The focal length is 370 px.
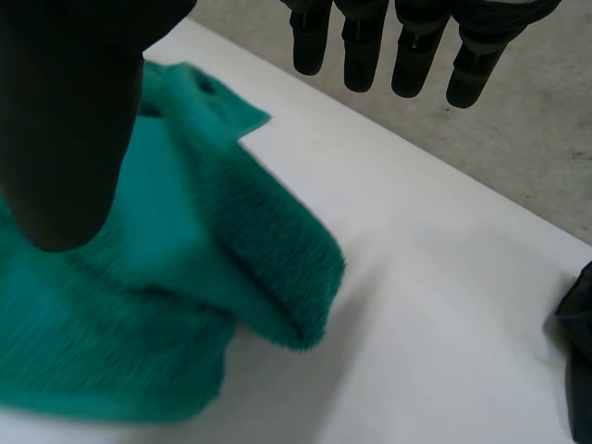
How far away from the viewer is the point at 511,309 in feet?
1.085

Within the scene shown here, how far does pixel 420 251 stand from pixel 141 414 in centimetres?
27.8

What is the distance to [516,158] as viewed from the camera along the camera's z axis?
58.7 cm

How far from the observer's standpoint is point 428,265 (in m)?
0.338

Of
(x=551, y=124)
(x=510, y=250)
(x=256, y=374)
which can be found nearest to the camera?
(x=256, y=374)

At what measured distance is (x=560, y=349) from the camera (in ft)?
1.008

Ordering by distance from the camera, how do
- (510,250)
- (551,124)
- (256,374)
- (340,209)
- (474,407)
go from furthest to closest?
(551,124) > (510,250) > (340,209) > (474,407) > (256,374)

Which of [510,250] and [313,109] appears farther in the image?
[313,109]

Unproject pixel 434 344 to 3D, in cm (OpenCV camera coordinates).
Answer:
(10.1, 8.9, 25.8)

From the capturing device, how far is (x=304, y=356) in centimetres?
21.2

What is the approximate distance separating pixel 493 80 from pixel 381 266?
43.5cm

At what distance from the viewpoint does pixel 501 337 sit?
0.962 feet

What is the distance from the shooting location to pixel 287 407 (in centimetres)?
18.4

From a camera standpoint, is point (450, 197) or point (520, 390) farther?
point (450, 197)

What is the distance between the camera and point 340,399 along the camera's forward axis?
199 millimetres

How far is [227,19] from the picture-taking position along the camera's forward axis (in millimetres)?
758

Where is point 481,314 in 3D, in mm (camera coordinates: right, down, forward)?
(161, 81, 309)

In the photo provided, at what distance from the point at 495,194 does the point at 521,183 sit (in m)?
0.046

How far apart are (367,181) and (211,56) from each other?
380 millimetres

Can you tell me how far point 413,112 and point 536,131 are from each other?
0.193 m

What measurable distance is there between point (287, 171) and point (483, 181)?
1.350ft

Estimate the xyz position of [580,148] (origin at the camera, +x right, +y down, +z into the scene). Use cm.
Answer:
(43.2, -10.6, 54.1)

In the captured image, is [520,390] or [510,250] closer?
[520,390]
